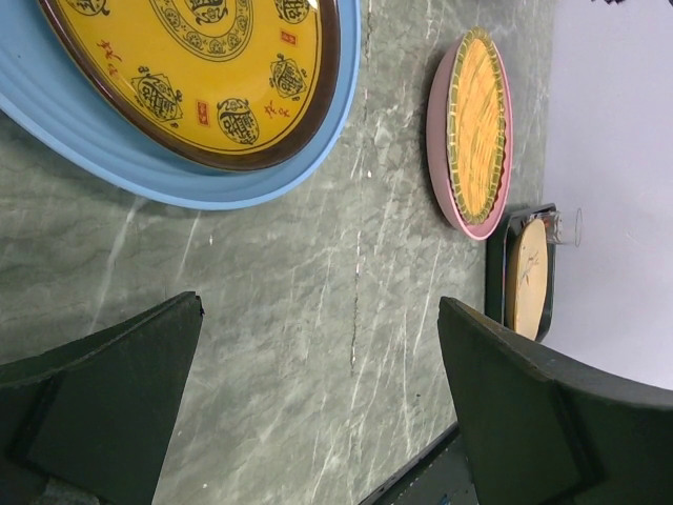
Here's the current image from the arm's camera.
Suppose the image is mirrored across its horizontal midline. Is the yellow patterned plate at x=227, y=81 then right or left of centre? left
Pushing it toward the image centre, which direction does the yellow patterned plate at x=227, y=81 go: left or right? right
